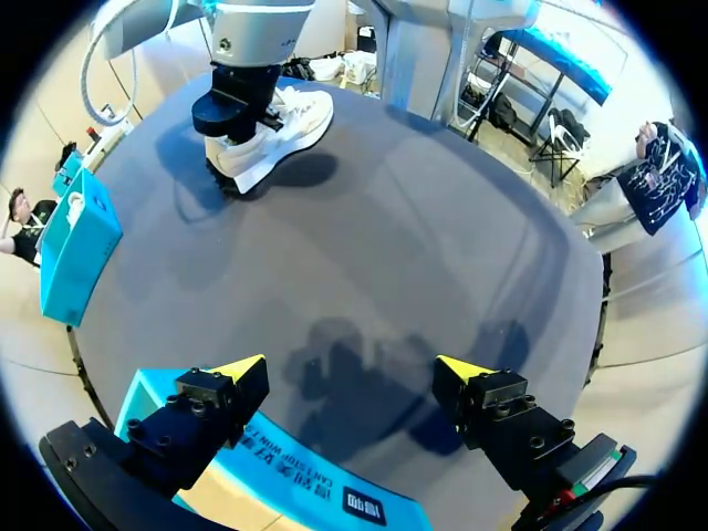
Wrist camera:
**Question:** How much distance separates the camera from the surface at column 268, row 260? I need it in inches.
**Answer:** 12.7

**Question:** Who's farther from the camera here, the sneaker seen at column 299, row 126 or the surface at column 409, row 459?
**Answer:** sneaker seen at column 299, row 126

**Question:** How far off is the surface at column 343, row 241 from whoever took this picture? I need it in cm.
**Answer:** 33.4

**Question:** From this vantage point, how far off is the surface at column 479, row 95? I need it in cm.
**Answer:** 160.9

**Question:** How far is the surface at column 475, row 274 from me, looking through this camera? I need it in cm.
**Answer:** 32.1

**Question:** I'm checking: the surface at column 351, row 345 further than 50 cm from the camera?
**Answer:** no

